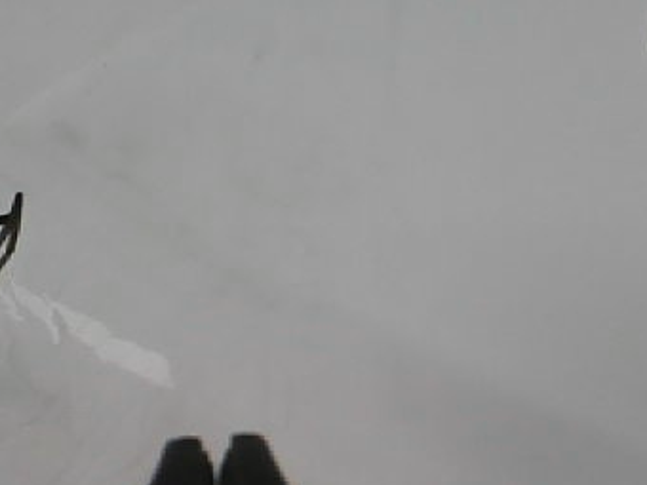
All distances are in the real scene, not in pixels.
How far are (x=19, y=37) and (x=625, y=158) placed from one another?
22.6cm

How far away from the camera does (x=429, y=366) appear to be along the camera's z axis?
267mm

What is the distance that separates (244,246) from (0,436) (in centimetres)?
11.1

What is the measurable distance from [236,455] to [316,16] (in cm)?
22.4

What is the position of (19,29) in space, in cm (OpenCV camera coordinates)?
(-11.8, -8.3, 35.4)

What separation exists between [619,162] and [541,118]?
0.025 metres

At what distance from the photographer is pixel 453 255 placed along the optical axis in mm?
272

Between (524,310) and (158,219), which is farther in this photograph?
(158,219)

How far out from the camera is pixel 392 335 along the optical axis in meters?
0.273

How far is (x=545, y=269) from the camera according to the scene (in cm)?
26.1

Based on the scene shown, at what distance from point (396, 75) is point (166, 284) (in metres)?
0.100

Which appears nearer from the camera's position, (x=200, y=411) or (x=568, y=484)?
(x=568, y=484)

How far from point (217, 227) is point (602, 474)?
13.5cm

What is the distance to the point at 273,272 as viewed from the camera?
0.291 m

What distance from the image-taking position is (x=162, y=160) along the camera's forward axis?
317mm

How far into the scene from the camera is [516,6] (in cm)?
28.0

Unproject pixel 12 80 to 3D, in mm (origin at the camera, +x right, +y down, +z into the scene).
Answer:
(-120, -63, 350)

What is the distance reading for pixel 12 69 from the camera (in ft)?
1.152

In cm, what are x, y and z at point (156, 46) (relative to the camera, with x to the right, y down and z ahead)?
(-5.9, -7.0, 32.7)

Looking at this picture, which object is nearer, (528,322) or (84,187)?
(528,322)

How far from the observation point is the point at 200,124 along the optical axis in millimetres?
314
